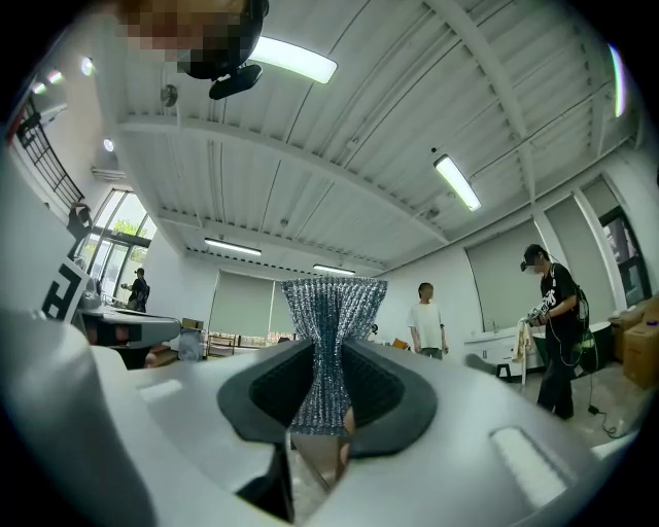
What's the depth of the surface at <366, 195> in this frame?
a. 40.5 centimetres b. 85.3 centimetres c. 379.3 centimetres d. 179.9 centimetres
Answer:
d
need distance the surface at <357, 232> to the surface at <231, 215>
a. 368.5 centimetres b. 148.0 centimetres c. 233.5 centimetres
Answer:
c
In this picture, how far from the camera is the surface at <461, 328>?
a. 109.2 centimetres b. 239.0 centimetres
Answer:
b
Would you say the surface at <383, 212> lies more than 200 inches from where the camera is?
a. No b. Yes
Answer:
a
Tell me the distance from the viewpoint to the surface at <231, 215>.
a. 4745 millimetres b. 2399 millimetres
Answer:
b
